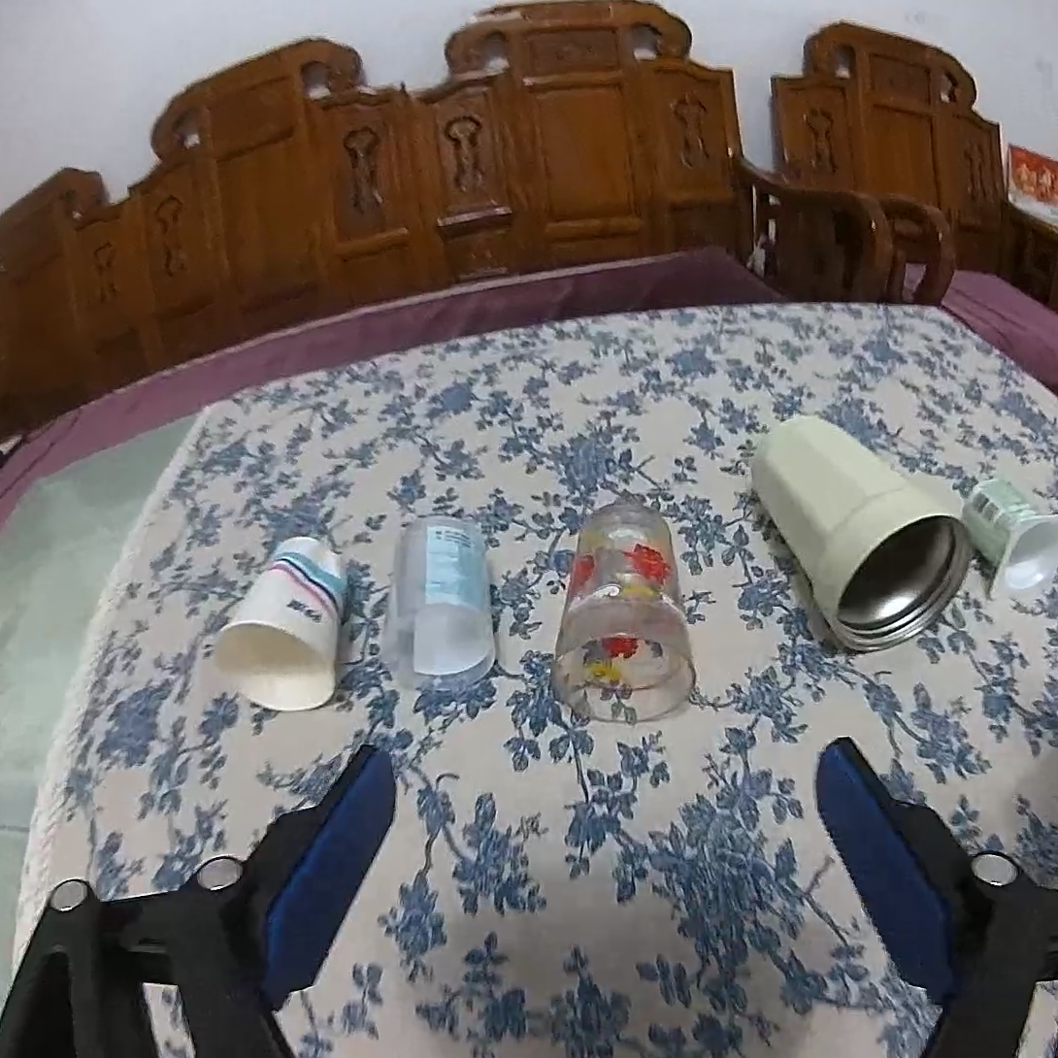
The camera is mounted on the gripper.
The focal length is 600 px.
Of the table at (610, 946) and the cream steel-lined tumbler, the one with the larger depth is the cream steel-lined tumbler.
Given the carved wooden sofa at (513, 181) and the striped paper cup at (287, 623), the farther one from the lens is the carved wooden sofa.
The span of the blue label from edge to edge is 3 cm.
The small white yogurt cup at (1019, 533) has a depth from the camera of 30 cm.
